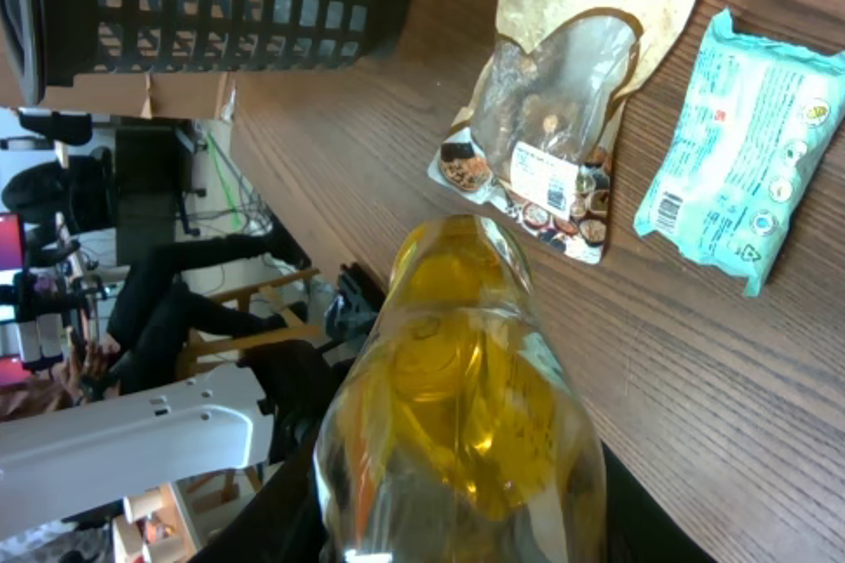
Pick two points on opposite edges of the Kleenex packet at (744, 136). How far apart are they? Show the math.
Real span ≈ 11.5 cm
Edges: (684, 254), (792, 45)
Apparent span = √((792 - 684)² + (254 - 45)²) = 235 px
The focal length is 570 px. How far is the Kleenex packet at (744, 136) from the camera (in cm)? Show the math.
Depth = focal length · real span / apparent span = 570 · 11.5 / 235 = 27.9 cm
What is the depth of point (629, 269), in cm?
36.3
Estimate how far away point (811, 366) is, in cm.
28.7
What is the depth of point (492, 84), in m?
0.387
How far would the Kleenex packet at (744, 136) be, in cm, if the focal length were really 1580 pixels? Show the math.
Depth = focal length · real span / apparent span = 1580 · 11.5 / 235 = 77.3 cm
